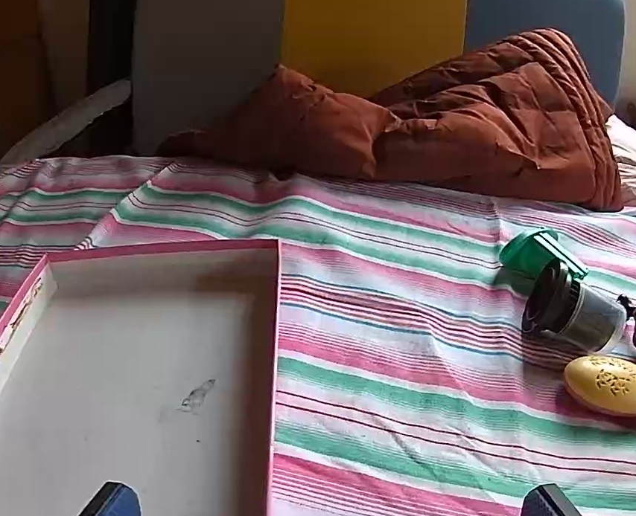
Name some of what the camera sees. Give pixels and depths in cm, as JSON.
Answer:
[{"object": "pink tray", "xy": [269, 396], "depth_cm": 21.4}, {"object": "small toys", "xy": [611, 387], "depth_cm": 23.1}]

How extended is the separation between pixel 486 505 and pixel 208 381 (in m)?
0.165

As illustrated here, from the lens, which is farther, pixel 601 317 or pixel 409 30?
pixel 409 30

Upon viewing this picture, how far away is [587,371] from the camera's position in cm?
24.1

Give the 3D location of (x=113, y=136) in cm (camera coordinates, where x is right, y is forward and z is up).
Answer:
(-52.4, 108.4, 33.7)

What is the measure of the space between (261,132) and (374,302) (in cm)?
23.5

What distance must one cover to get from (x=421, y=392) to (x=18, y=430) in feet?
0.792

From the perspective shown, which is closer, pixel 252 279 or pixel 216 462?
pixel 216 462

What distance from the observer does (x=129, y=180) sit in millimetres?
477

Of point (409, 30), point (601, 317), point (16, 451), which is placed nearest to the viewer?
point (16, 451)

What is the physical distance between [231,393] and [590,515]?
8.31 inches

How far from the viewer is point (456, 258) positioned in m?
0.367

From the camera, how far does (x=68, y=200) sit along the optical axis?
0.455 meters

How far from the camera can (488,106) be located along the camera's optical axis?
0.499 m

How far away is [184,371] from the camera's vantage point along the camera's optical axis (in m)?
0.254

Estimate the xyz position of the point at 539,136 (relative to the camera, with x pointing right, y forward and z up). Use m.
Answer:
(0.257, 0.488, 0.156)

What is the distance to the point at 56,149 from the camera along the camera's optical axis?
0.789 m

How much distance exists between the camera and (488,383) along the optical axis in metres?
0.259
